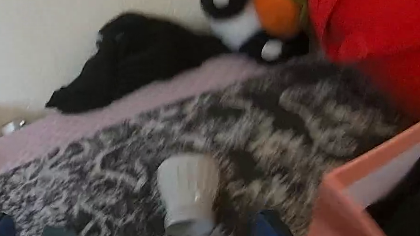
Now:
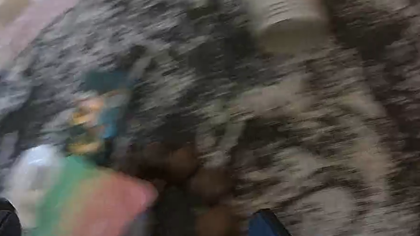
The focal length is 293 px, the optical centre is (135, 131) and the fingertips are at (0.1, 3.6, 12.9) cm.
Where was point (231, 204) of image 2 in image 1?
out of view
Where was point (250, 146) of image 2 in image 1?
out of view
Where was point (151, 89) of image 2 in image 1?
out of view
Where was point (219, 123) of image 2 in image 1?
out of view
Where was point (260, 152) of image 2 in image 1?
out of view
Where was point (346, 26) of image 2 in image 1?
[237, 215]
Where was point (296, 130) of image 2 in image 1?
out of view
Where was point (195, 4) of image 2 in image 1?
[131, 188]
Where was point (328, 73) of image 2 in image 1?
out of view
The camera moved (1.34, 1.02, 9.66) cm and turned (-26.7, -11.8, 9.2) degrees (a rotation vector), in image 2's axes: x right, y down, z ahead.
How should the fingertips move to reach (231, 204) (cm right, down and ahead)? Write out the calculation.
Same point in image 1: out of view, so can't triangulate
Estimated depth: about 14.0 cm
Right of the camera: about 4.9 cm
Down from the camera: about 3.7 cm
Offset = (right, down, depth) - fingertips = (4.9, 3.7, 14.0) - (0.1, 3.6, 12.9) = (4.8, 0.1, 1.1) cm
If I closed now, would that point be between the fingertips? maybe
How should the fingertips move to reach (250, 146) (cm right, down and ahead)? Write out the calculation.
Same point in image 1: out of view, so can't triangulate
Estimated depth: about 14.8 cm
Right of the camera: about 6.1 cm
Down from the camera: about 0.8 cm
Offset = (right, down, depth) - fingertips = (6.1, 0.8, 14.8) - (0.1, 3.6, 12.9) = (6.0, -2.8, 1.9) cm
If I closed now, would that point be between the fingertips? no
